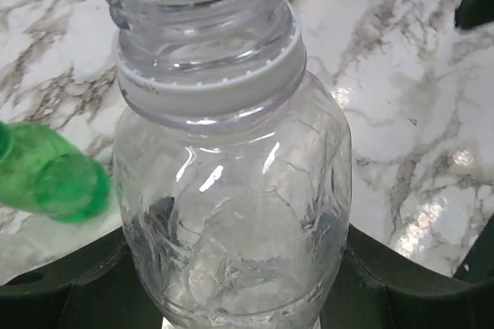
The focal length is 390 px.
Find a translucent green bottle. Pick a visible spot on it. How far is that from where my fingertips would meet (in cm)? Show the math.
Where the fingertips would meet: pixel (242, 206), depth: about 14.9 cm
Translucent green bottle: pixel (31, 168), depth: about 24.2 cm
Ahead = object depth - fingertip depth = 24.2 - 14.9 = 9.3 cm
Right of the fingertips: about -13.9 cm
Down from the fingertips: about -1.2 cm
Straight-line distance = sqrt(ahead^2 + right^2 + down^2) = sqrt(9.3^2 + (-13.9)^2 + (-1.2)^2) = 16.8 cm
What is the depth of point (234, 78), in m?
0.072
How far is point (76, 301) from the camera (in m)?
0.067
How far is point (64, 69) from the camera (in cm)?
40.0
